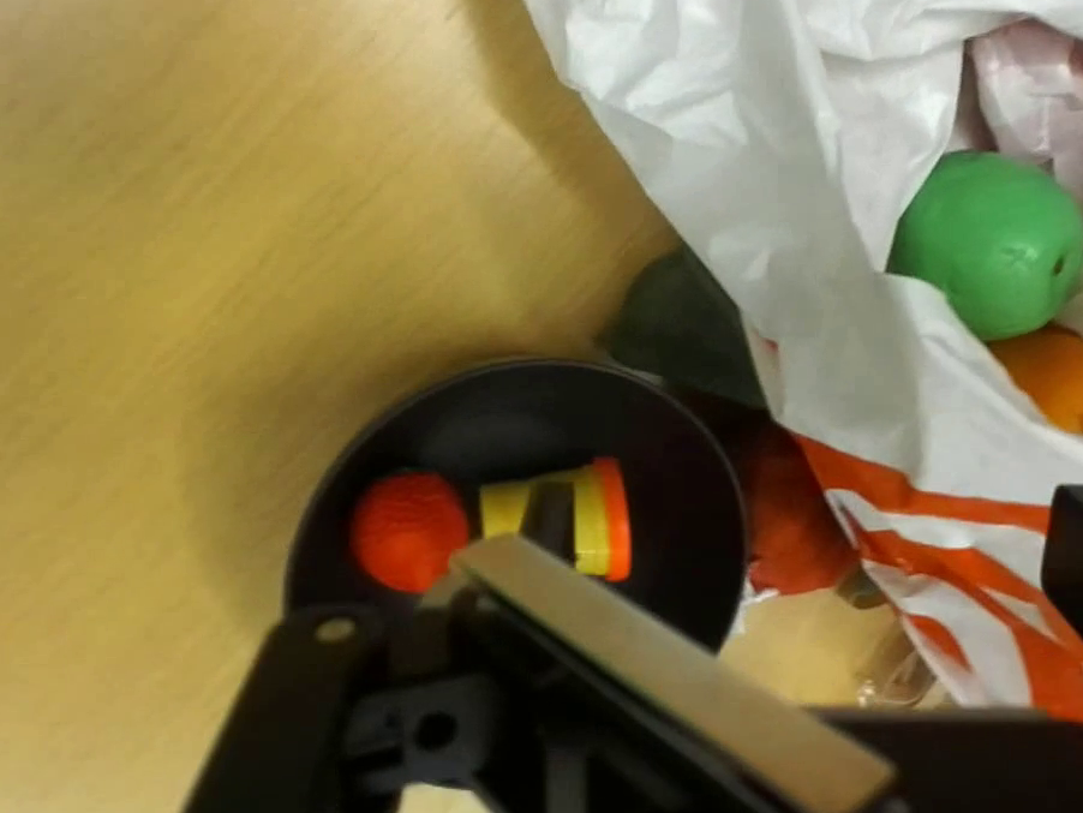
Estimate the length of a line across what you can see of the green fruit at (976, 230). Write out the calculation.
Actual size ≈ 7.6 cm
Edge pixels: (920, 190), (1068, 295)
Size in the image = √((1068 - 920)² + (295 - 190)²) = 181 px
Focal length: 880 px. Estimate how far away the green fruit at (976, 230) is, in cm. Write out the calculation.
Distance from the camera = focal length · actual size / size in the image = 880 · 7.6 / 181 = 37.0 cm
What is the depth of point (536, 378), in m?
0.34
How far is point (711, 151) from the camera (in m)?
0.27
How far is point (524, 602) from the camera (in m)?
0.10
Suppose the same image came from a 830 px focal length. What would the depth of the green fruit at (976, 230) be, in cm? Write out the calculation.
Distance from the camera = focal length · actual size / size in the image = 830 · 7.6 / 181 = 34.9 cm
